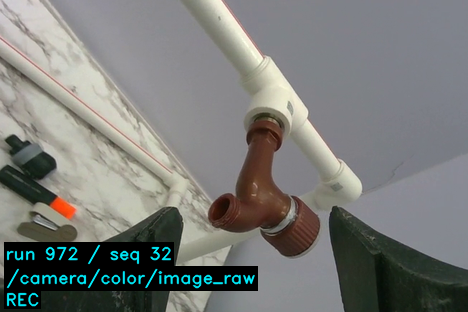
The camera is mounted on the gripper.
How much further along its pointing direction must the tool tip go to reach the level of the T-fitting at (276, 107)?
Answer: 103 mm
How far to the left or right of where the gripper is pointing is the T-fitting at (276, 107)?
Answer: right: 13 mm
